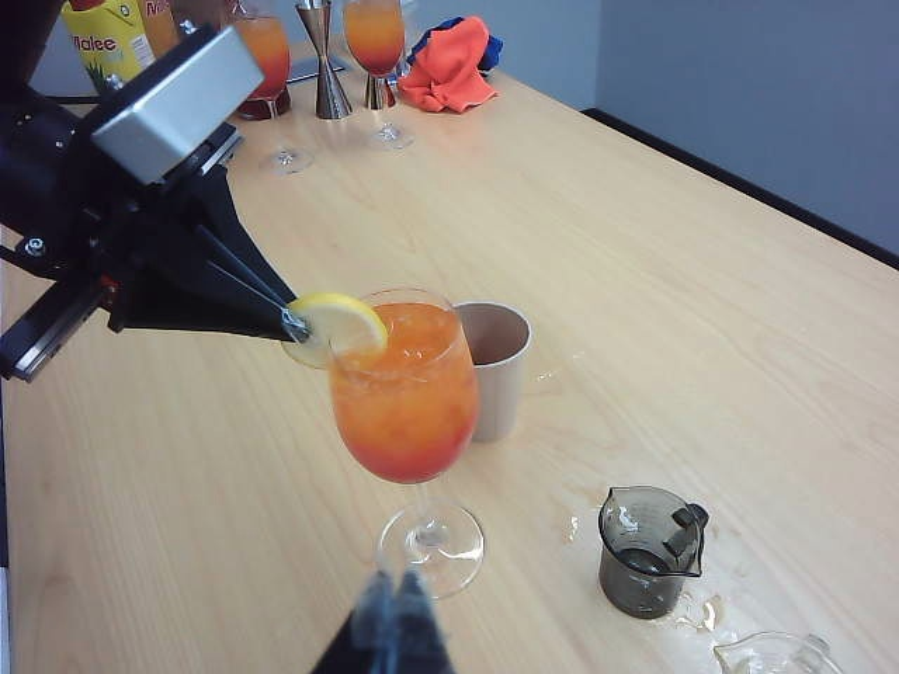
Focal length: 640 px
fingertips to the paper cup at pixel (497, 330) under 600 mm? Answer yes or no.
yes
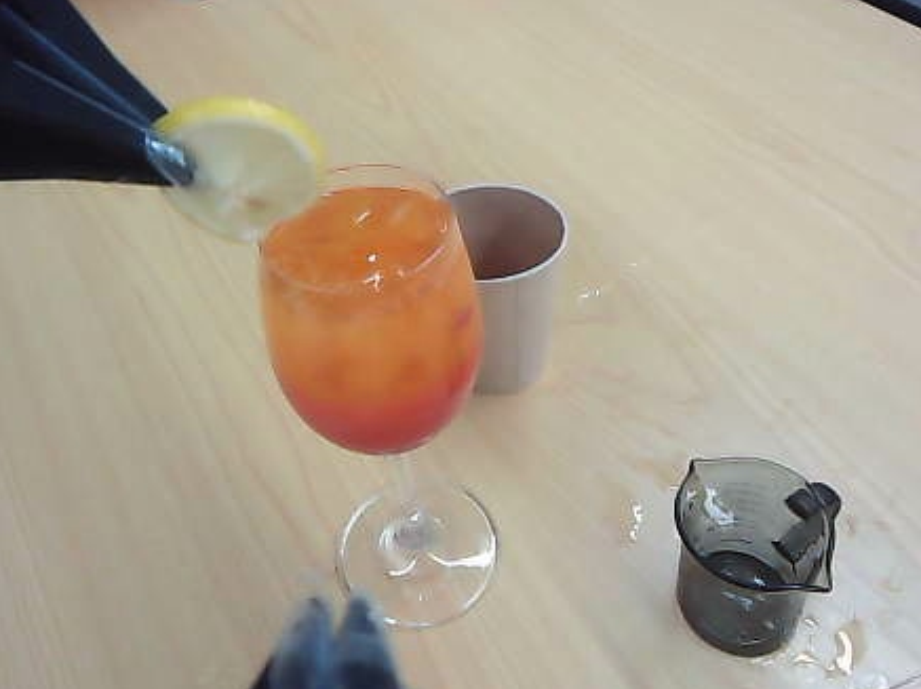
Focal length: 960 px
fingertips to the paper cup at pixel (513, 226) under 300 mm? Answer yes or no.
no
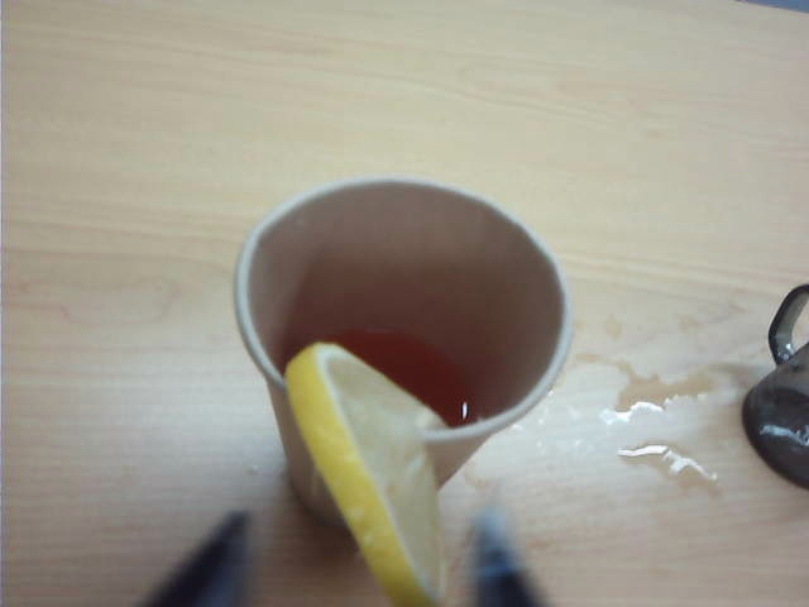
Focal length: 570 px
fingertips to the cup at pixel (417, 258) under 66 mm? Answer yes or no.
no
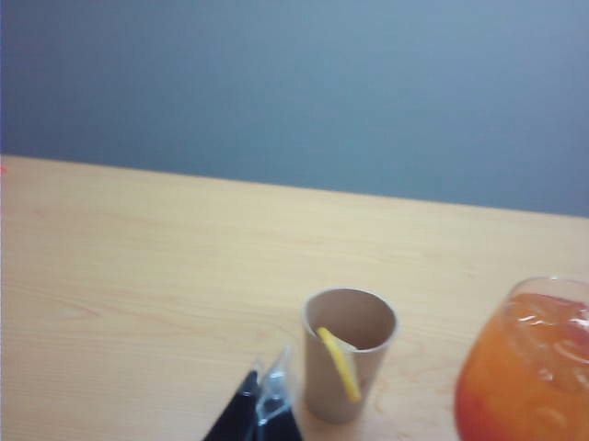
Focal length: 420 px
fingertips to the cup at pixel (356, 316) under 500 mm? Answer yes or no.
yes
